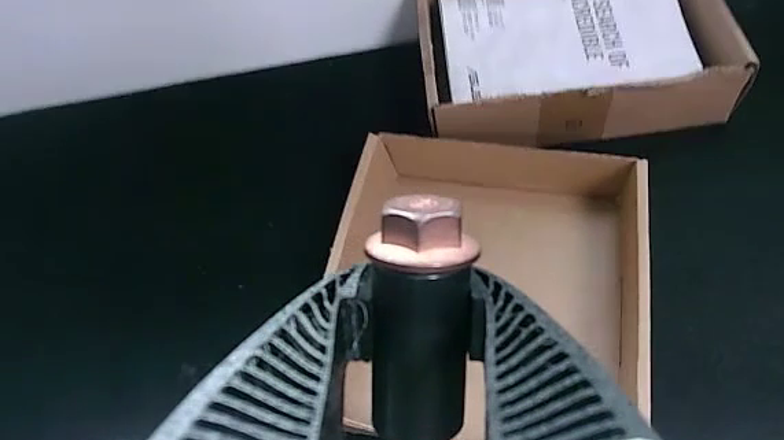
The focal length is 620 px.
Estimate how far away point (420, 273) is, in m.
0.114
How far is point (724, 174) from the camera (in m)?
0.365
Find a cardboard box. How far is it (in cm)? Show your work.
Pixel: (700, 98)
Endpoints: (423, 71), (737, 26)
Apparent span = sqrt((737 - 423)^2 + (71 - 26)^2) = 317 px
Real span: about 17.9 cm
Distance = focal length * real span / apparent span = 620 * 17.9 / 317 = 35.0 cm
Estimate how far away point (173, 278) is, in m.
0.365
